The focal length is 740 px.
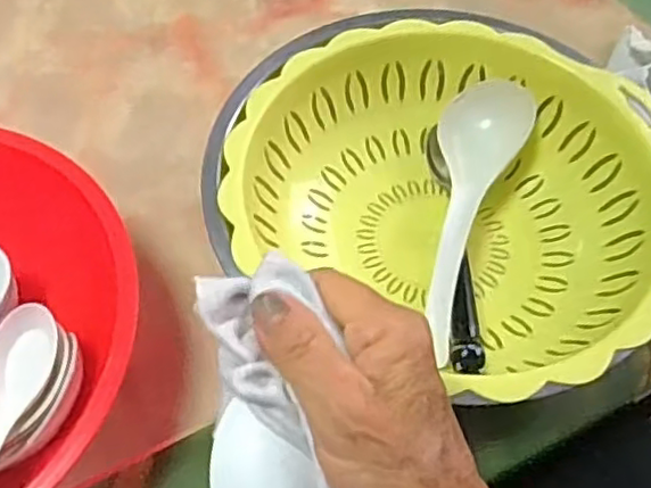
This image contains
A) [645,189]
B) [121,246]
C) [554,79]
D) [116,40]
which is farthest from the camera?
[116,40]

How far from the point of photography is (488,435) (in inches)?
16.26

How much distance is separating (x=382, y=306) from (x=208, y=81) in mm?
315

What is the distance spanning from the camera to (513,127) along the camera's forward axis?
46.8 centimetres

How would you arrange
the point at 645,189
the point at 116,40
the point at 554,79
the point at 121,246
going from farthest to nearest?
the point at 116,40 > the point at 554,79 > the point at 645,189 > the point at 121,246

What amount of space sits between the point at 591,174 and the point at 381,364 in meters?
0.255

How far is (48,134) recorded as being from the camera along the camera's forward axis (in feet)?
1.660

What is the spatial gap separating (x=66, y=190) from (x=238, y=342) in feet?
0.579

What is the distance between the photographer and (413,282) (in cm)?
45.1

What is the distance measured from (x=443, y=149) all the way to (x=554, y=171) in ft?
0.233

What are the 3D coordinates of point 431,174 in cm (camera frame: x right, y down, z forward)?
(7.0, -4.6, 49.1)

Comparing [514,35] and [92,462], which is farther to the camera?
[514,35]

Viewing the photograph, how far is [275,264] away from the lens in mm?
291

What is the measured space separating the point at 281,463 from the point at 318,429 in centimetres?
2.1

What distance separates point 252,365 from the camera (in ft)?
0.893

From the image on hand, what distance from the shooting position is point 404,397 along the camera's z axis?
0.266 metres

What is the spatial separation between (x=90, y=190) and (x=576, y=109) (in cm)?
29.7

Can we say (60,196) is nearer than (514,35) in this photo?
Yes

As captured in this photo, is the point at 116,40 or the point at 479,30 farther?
the point at 116,40

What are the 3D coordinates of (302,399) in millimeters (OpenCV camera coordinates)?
(-9, 56, 268)

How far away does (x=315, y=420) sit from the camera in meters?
0.264

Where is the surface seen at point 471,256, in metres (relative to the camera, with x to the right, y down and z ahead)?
(0.091, 0.008, 0.471)

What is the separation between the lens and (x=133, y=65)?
550 millimetres
